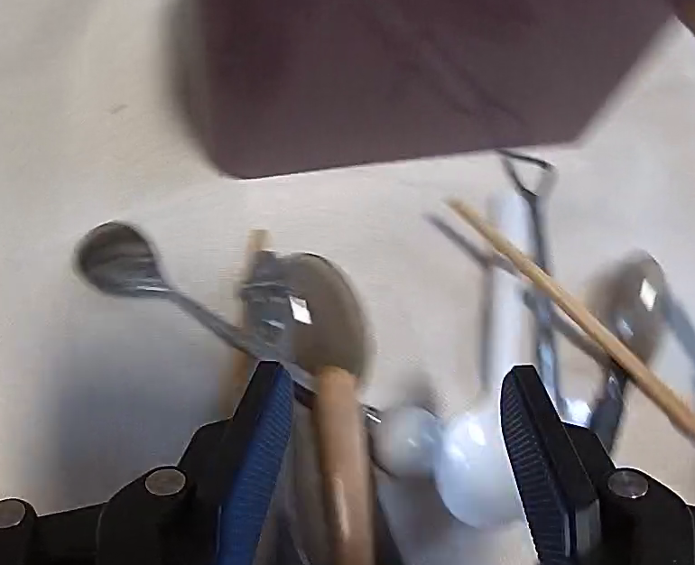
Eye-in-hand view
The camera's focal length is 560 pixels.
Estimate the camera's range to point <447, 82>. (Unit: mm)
175 millimeters
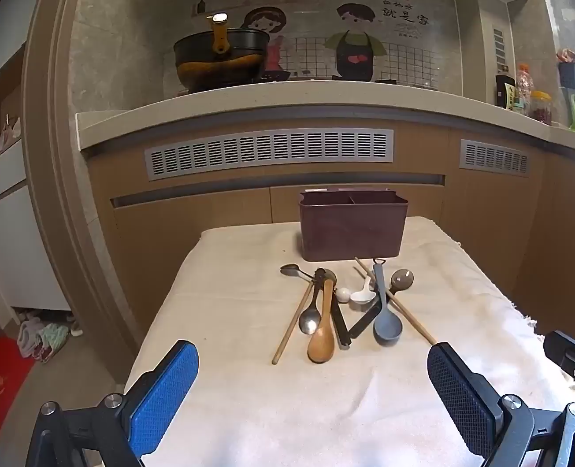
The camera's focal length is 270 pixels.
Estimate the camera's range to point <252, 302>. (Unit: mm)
376 millimeters
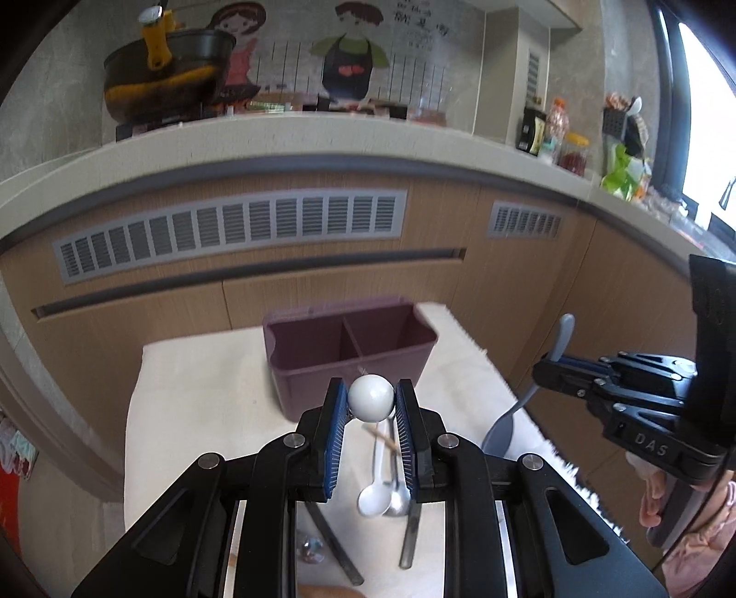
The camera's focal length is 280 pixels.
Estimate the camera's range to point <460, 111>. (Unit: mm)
857 millimeters
